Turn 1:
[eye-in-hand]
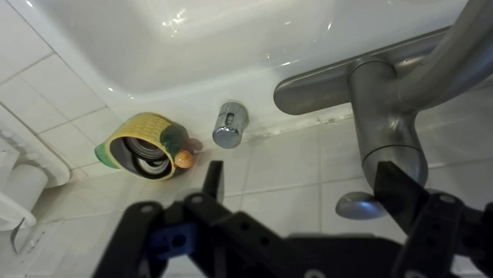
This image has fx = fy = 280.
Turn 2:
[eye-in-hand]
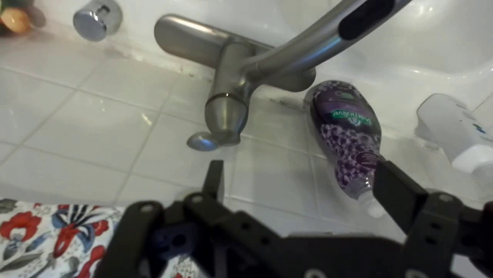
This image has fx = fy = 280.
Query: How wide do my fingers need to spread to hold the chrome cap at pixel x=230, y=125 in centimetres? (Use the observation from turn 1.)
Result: Roughly 4.2 centimetres.
